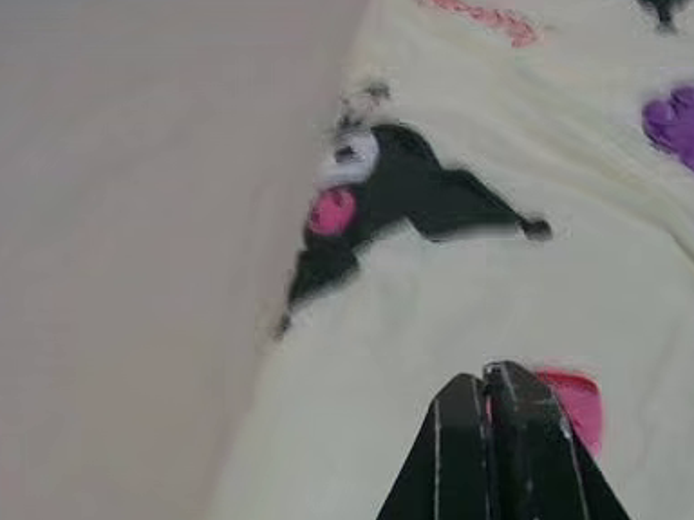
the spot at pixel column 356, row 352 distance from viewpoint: 44.6 cm.
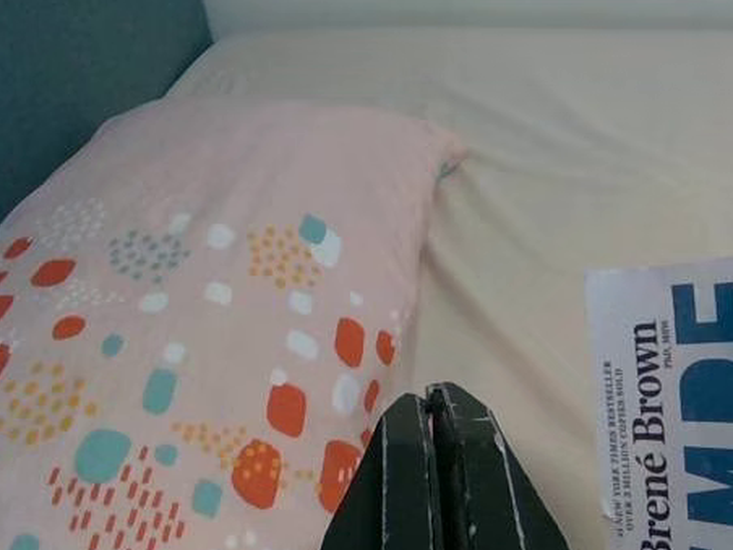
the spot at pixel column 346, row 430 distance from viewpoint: 40.7 cm.
